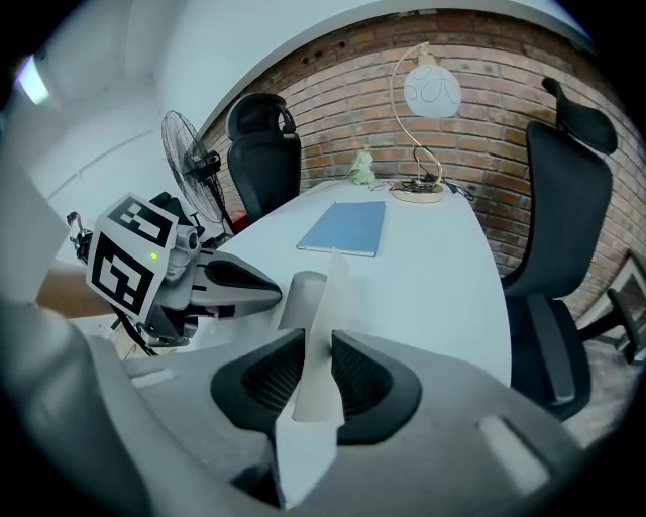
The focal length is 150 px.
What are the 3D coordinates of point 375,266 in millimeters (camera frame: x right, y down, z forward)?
(84, 14, 227)

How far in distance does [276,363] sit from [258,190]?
0.520m

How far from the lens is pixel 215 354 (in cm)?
6.2

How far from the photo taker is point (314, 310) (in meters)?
0.189

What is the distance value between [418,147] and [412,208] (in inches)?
14.93

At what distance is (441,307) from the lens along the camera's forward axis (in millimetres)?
149

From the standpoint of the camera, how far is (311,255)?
0.279 m

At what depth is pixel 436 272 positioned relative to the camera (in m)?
0.189

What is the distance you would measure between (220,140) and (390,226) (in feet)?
5.310

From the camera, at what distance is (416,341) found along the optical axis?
0.131 meters

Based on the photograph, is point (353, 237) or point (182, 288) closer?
point (182, 288)

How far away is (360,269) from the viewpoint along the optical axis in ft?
0.748

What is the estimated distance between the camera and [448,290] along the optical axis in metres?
0.162

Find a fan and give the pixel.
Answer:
(187, 152)

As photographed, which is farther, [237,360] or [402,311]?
[402,311]

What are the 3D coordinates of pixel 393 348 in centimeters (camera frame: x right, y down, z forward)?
(4.0, 5.1, 7.3)

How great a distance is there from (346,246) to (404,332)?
163mm

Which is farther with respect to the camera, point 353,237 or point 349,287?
point 353,237
